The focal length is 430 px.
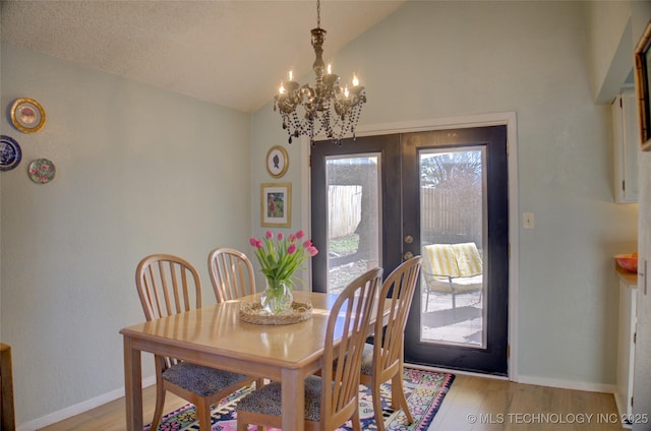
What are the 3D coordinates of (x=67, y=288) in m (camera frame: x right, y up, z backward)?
(-1.56, -0.44, -2.62)

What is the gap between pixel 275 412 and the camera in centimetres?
172

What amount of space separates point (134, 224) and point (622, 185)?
10.4ft

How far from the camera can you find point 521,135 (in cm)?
308

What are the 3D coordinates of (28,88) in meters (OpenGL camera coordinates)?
(-1.66, 0.71, -2.44)

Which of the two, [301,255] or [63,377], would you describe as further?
[63,377]

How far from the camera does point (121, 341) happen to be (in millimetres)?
2922

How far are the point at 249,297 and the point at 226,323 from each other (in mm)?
582

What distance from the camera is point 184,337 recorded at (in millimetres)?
1794

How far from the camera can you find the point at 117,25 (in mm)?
2523

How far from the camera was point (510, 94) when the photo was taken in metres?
3.11

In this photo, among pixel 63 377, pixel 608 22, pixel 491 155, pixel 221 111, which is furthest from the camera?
pixel 221 111

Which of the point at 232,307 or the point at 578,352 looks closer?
the point at 232,307

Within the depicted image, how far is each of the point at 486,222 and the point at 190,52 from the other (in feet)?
7.93

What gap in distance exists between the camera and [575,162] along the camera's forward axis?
293cm

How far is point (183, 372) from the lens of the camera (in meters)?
2.10

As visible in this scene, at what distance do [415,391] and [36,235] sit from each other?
253cm

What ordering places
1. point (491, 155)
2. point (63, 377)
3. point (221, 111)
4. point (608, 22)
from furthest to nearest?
point (221, 111) > point (491, 155) > point (63, 377) > point (608, 22)

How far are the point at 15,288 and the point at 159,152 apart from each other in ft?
4.21

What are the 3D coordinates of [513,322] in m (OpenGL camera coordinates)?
(1.34, -0.76, -3.09)

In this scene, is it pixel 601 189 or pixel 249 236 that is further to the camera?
pixel 249 236

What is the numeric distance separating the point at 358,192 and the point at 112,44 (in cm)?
203

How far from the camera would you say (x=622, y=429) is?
7.78 ft
